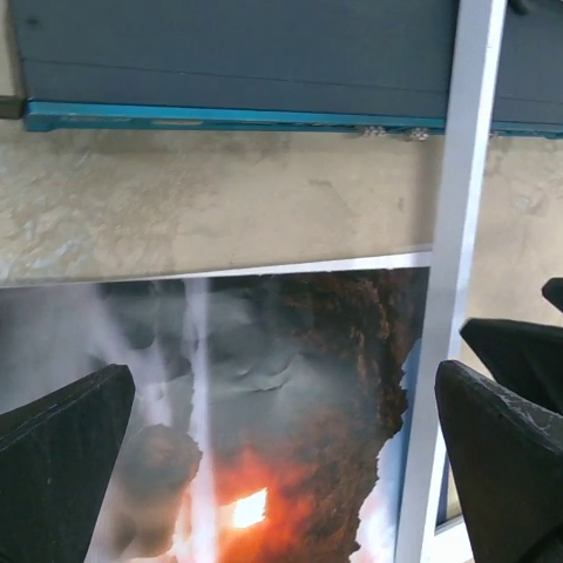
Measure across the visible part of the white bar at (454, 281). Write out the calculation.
Actual size ≈ 2.6 cm
Edges: (429, 278), (469, 283)
Size in pixels = sqrt((469 - 429)^2 + (283 - 278)^2) = 40 px
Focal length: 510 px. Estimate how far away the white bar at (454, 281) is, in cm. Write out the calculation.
Distance from the camera = focal length * actual size / size in pixels = 510 * 2.6 / 40 = 33.1 cm
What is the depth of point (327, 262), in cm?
32.9
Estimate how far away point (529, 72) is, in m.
0.360
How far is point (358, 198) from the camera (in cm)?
34.1
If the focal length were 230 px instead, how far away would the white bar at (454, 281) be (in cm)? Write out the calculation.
Distance from the camera = focal length * actual size / size in pixels = 230 * 2.6 / 40 = 14.9 cm
